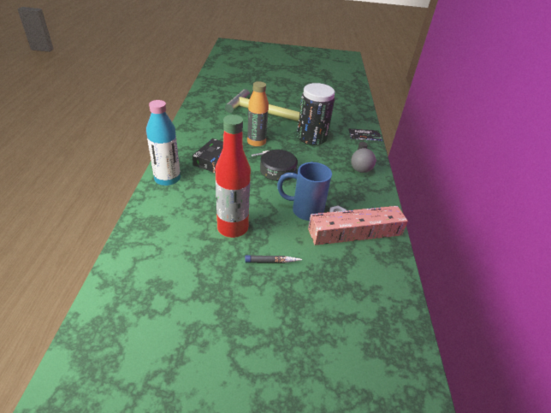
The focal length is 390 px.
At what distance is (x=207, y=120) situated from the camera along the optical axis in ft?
3.475

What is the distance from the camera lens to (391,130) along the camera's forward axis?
2.361 m

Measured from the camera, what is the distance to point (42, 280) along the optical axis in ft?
4.450

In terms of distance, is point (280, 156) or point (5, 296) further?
point (5, 296)

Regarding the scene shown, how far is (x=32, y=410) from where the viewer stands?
48.2 centimetres

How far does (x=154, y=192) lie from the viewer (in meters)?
0.814

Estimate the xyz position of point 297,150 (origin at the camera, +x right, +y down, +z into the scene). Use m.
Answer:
(0.055, -0.140, 0.977)

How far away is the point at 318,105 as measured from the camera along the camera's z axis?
3.032 feet

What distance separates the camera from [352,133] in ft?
3.479

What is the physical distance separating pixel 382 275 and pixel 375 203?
203mm

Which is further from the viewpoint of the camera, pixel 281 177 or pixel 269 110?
pixel 269 110

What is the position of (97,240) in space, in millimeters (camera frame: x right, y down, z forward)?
(-693, 133, 1517)

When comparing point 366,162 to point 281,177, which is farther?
point 366,162

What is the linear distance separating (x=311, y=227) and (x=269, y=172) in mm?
183

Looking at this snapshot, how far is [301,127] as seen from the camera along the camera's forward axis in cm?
98.3

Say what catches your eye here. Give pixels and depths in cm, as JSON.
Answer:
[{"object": "can", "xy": [277, 164], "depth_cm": 86.4}, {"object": "mug", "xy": [308, 190], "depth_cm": 73.6}, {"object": "marker", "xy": [269, 259], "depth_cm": 68.3}, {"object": "jar", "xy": [315, 114], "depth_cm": 93.9}]

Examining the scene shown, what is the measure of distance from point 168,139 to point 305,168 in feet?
0.910

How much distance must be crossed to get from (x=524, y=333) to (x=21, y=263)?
1550mm
